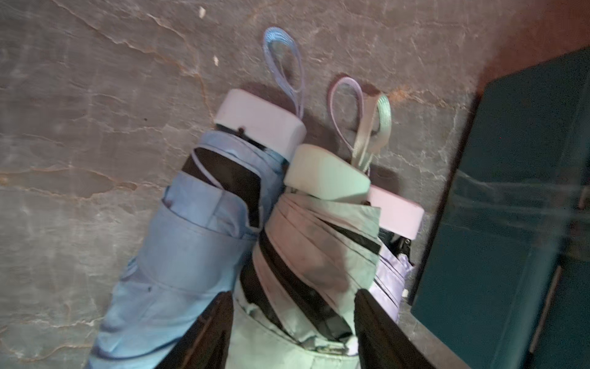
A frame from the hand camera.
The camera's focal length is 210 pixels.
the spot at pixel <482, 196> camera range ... 154 mm.
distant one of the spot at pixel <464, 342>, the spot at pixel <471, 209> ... The spot at pixel <471, 209>.
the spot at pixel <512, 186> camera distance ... 139 mm.
